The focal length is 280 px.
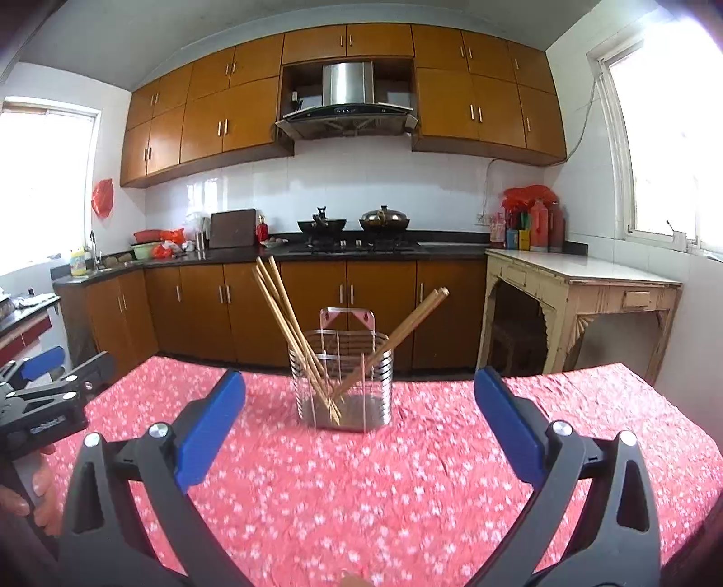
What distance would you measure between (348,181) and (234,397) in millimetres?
1895

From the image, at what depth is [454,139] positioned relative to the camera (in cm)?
138.7

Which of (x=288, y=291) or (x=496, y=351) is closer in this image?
(x=496, y=351)

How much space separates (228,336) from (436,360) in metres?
1.249

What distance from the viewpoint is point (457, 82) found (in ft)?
4.147

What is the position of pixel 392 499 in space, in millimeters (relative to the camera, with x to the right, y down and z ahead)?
(34, 225, 243)

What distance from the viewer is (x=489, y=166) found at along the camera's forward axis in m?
1.704

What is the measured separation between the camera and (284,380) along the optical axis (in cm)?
48.8

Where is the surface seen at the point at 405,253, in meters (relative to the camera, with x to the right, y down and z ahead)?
(0.227, -0.209, 1.388)

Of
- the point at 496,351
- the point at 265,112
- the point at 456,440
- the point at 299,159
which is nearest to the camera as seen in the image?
the point at 456,440

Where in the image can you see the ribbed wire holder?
(344,384)

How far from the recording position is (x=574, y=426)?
1.009 feet

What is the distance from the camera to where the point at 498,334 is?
3.804 feet

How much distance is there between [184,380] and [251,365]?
1.248 meters

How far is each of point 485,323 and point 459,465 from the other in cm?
119.4

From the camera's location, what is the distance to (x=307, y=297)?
1462 mm

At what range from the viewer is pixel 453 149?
1.593 m

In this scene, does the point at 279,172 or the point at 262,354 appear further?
the point at 279,172
